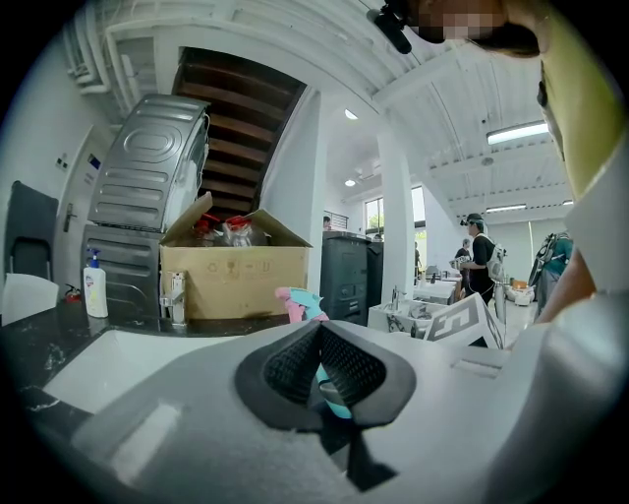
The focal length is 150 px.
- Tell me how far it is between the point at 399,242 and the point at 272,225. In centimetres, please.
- About 112.8 centimetres, straight-line.
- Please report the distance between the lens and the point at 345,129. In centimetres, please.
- Maybe 328.0 centimetres.
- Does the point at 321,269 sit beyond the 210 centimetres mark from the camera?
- No.
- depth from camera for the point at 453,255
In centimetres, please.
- It's 418.8 centimetres away.
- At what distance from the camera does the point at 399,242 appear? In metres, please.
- It's 1.235 metres away.
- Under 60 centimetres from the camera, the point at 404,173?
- No.
